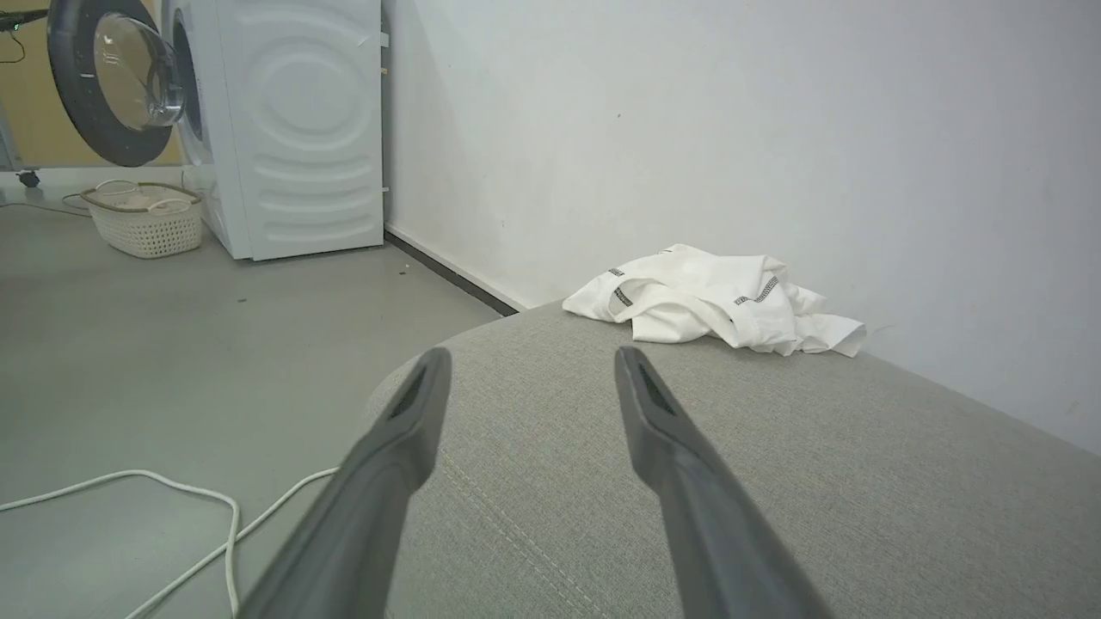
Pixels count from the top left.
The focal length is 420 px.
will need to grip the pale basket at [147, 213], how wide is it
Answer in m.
Around 0.318 meters across.

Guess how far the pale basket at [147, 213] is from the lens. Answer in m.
Approximately 1.228 meters.

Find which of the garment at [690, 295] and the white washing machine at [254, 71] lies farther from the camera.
The white washing machine is farther.

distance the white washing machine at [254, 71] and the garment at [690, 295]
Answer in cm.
~130.7 centimeters

